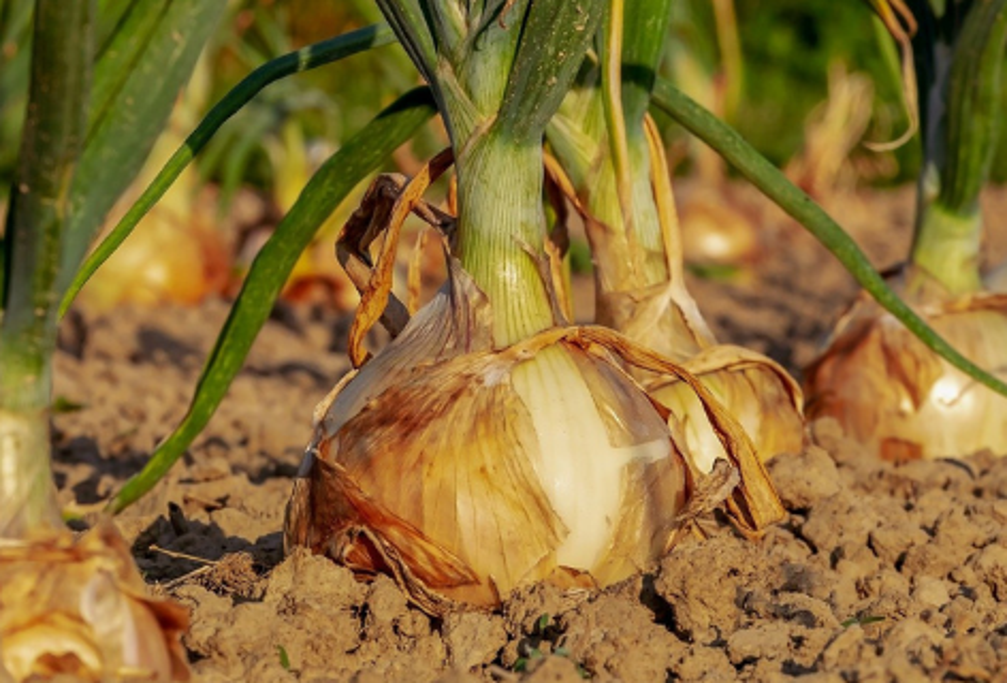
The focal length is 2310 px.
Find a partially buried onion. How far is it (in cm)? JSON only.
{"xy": [504, 462], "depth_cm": 47.4}
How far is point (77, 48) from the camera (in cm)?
40.8
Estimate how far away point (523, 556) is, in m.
0.48
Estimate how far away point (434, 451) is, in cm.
47.6
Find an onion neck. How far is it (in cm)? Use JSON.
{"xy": [504, 231], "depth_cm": 49.5}
